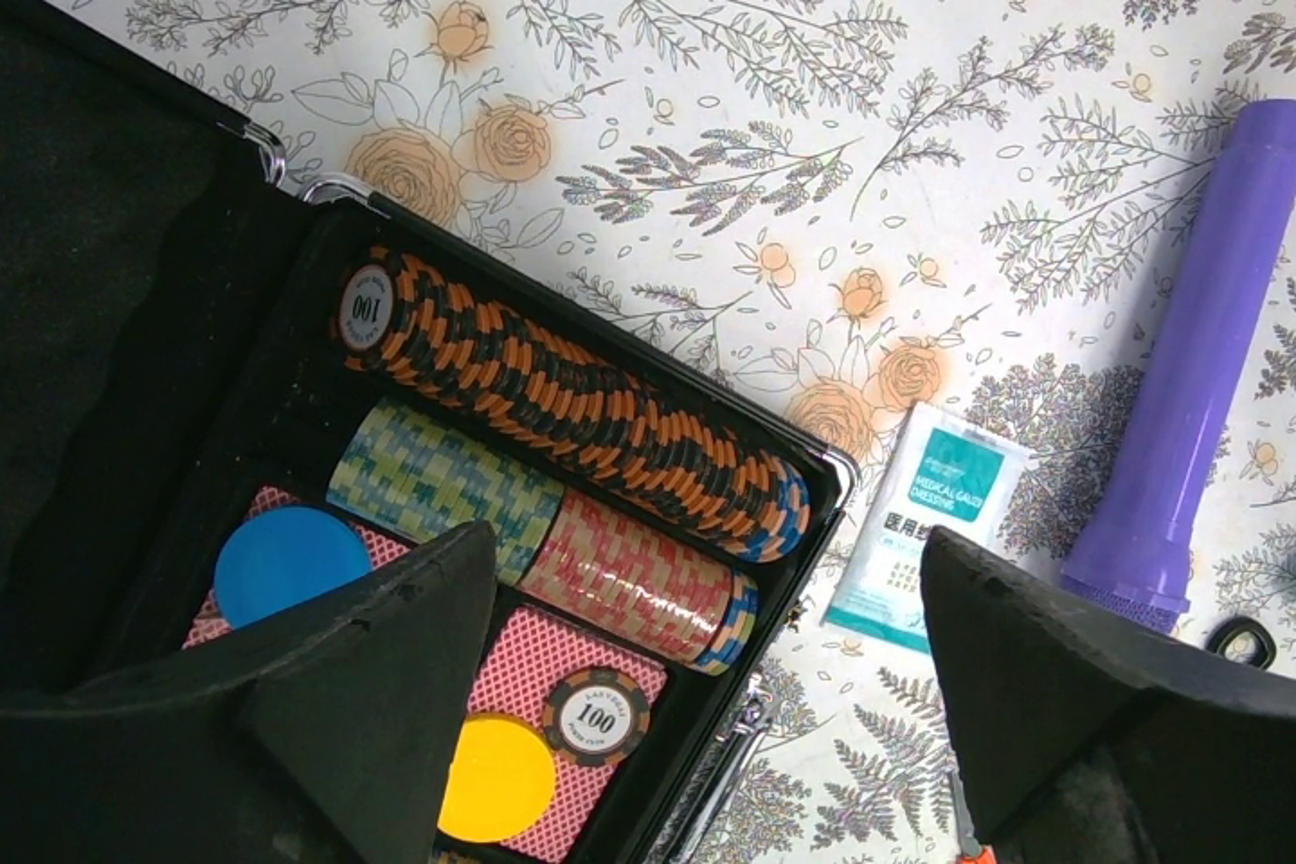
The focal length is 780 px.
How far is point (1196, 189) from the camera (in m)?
0.326
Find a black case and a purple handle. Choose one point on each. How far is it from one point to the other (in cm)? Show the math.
Black case: at (155, 391), depth ~ 22.7 cm
Purple handle: at (1131, 549), depth ~ 30.5 cm
Gap in the image plane ~ 33.6 cm
Depth gap = 30.5 - 22.7 = 7.8 cm
Straight-line distance = sqrt(gap in the image plane**2 + depth gap**2) = sqrt(33.6**2 + 7.8**2) = 34.5 cm
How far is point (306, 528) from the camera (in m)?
0.263
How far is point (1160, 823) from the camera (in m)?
0.068
